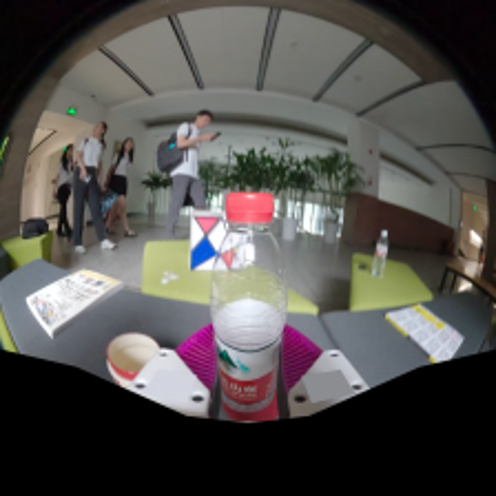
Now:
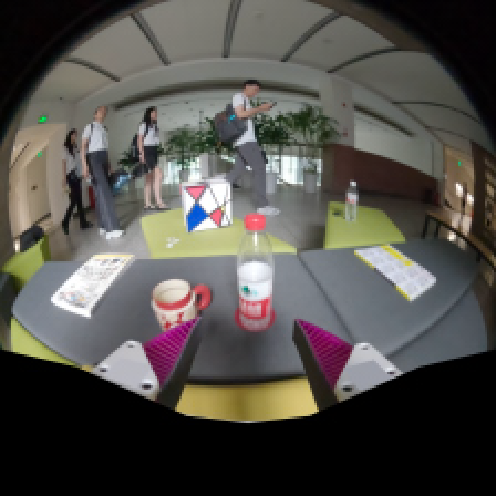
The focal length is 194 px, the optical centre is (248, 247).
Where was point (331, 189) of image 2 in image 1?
[350, 240]
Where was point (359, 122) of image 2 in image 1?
[384, 172]
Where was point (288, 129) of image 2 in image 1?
[314, 174]
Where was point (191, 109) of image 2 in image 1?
[221, 142]
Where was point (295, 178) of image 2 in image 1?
[315, 226]
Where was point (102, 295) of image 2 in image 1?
[71, 319]
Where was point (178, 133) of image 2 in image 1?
[204, 165]
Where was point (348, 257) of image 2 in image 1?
[379, 322]
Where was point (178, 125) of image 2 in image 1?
[206, 156]
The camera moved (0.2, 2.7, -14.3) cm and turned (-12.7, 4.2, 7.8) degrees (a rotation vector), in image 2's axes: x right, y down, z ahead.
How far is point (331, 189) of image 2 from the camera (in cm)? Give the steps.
In image 1: (350, 240)
Lens distortion: too large to triangulate
Depth ≈ 398.7 cm
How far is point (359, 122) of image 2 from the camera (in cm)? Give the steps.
In image 1: (384, 172)
Lens distortion: too large to triangulate
Depth ≈ 507.3 cm
